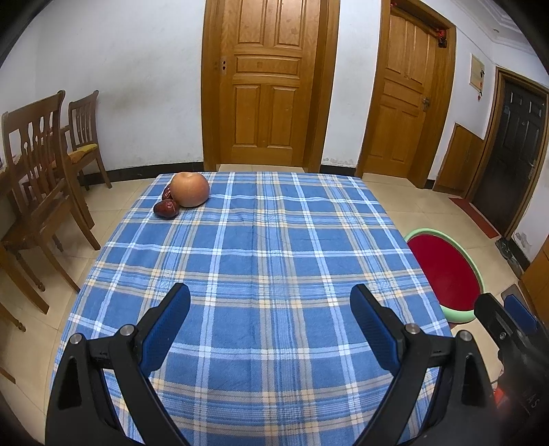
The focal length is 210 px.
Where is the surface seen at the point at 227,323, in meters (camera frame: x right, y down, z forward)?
(-0.050, 0.108, 0.216)

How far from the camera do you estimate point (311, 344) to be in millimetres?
201

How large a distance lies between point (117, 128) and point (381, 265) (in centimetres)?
198.9

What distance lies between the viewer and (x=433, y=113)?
1.465 meters

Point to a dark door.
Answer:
(511,154)

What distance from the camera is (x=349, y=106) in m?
1.391

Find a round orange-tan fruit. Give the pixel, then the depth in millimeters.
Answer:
[189, 189], 353 millimeters

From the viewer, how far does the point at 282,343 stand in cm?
20.1

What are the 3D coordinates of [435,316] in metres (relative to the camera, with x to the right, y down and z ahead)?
(0.237, 0.130, 0.217)

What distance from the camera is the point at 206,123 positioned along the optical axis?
56.41 inches

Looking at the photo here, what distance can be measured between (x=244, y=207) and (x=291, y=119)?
5.112ft

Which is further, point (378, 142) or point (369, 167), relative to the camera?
point (369, 167)

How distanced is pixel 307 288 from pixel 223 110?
1742 millimetres

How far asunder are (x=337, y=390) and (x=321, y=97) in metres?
1.681

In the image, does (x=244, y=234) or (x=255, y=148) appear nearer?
(x=244, y=234)

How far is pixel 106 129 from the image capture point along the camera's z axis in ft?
4.111

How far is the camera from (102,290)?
8.57 inches

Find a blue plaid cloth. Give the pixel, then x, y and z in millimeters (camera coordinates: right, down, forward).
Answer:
(268, 247), at (-6, 30, 315)

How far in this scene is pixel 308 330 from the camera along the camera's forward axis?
0.707 ft

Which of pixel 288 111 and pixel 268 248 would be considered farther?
pixel 288 111
